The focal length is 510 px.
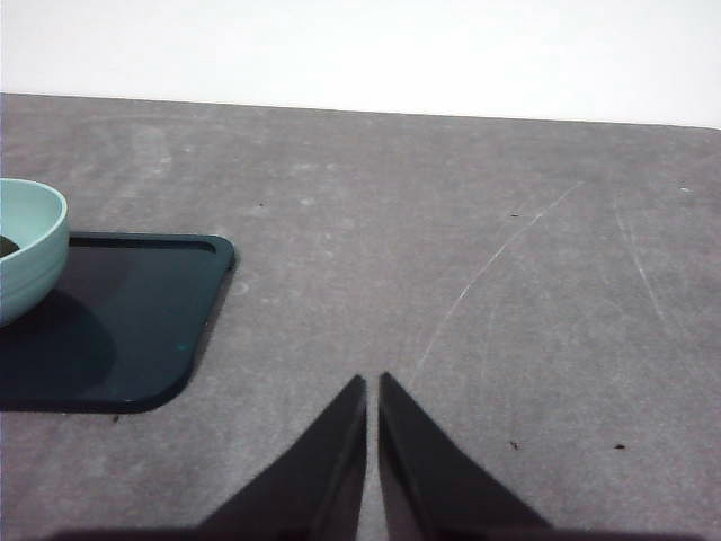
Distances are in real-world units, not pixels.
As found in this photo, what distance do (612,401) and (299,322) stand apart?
18.4 centimetres

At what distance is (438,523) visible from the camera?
0.219 ft

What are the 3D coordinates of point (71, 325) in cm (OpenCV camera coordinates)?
(-17.6, 3.3, 30.1)

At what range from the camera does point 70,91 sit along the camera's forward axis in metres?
0.662

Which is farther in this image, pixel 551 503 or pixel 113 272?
pixel 113 272

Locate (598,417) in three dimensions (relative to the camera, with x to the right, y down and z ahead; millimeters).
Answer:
(119, 77, 266)

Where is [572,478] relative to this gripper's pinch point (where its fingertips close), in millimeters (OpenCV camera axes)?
(93, 67, 112)

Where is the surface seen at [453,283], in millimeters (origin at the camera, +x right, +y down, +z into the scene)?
(60, 10, 361)

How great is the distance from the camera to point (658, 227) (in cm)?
44.8

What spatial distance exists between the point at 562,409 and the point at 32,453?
25.9cm

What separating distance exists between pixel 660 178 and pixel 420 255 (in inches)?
12.59

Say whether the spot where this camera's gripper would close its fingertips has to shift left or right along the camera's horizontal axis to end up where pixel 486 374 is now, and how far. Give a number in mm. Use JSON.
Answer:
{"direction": "right", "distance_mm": 65}

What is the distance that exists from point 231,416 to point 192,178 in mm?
298

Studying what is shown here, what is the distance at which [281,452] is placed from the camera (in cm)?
23.9

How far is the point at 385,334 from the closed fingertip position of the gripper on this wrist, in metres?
0.190

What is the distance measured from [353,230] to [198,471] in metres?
0.234

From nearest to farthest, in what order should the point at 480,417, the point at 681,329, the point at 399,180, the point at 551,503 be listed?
1. the point at 551,503
2. the point at 480,417
3. the point at 681,329
4. the point at 399,180

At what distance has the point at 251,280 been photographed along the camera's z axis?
35.3 cm

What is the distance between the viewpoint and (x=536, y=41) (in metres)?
0.634

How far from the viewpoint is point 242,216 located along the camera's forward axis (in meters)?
0.428

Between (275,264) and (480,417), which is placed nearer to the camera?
(480,417)

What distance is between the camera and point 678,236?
436 mm

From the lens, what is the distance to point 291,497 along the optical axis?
0.238 ft

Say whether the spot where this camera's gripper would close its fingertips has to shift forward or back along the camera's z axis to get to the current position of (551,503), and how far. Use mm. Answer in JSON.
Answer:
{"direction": "forward", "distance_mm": 101}

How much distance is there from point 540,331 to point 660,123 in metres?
0.525

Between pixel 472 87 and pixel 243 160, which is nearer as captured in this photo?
pixel 243 160

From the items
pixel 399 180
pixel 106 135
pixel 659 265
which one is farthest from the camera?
pixel 106 135
